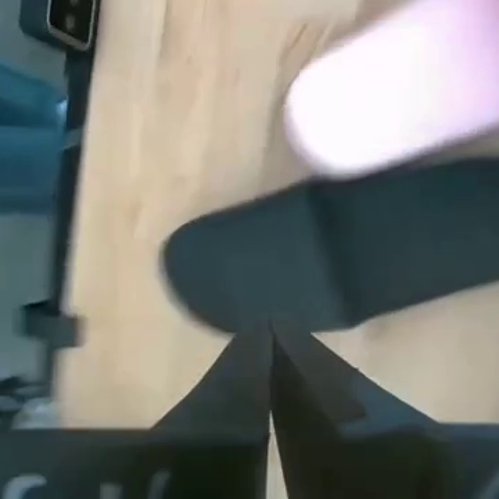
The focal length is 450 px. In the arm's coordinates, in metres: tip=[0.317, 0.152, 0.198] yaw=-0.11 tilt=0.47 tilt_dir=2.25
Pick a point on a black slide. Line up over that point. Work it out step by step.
Black slide: at (365, 264)
Where the gripper would land: (346, 270)
Offset right in the image ≈ 0.012 m
Offset up in the image ≈ 0.004 m
Image right, in the arm's axes = (cos(yaw), sin(yaw)) = (cos(-0.11), sin(-0.11)) = (0.994, -0.110)
Image up, in the arm's axes = (-sin(yaw), cos(yaw)) = (0.110, 0.994)
Move = offset right × image right + offset up × image up = 0.012 × (0.994, -0.110) + 0.004 × (0.110, 0.994) = (0.012, 0.003) m
Goal = tip + move = (0.317, 0.152) + (0.012, 0.003) = (0.329, 0.155) m
Length of the move = √(0.012² + 0.003²) = 0.012 m
Lined up to begin with (within 0.02 m)? 0.012 < 0.02, so yes
